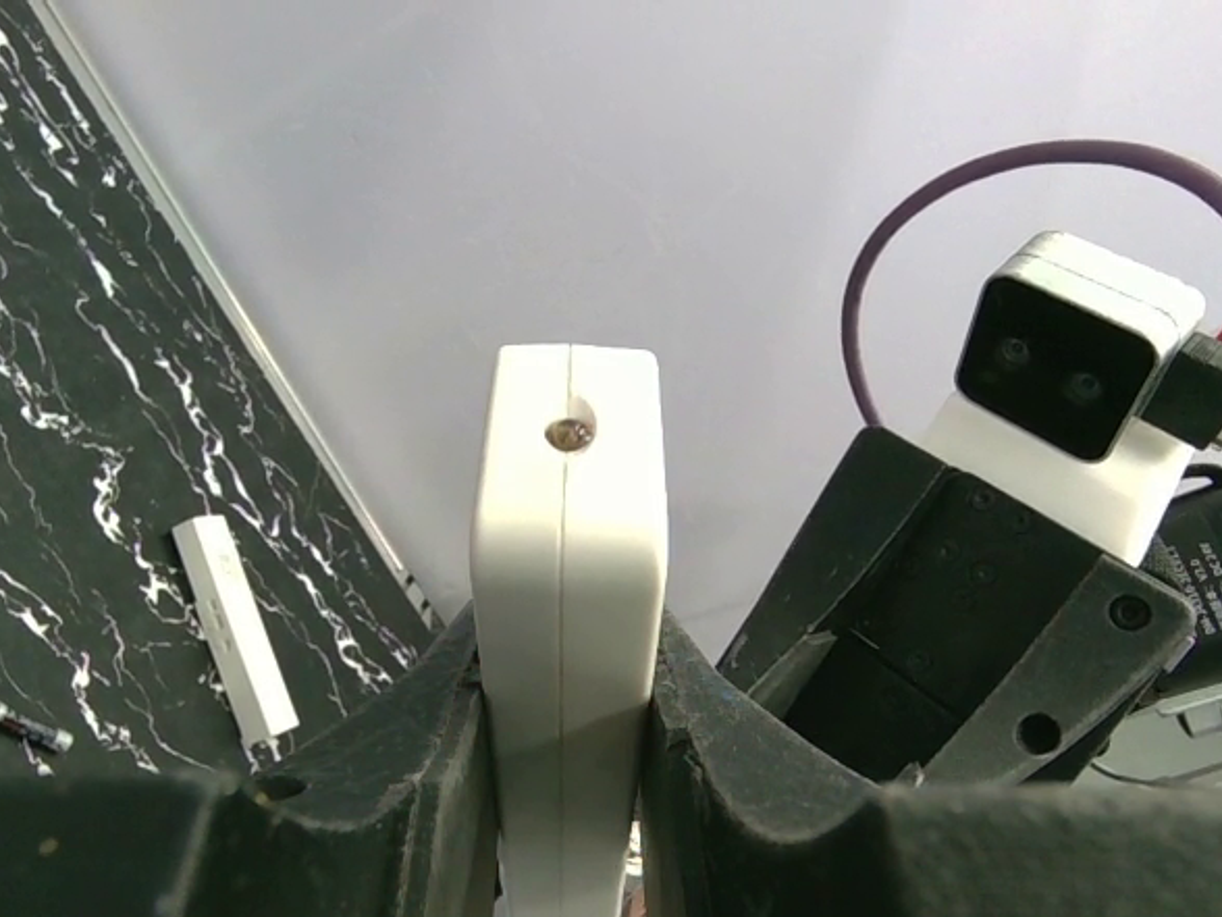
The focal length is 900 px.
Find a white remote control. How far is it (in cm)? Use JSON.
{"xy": [566, 545], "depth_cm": 8.9}
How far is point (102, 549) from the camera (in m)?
0.537
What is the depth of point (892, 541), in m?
0.212
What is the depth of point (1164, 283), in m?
0.198
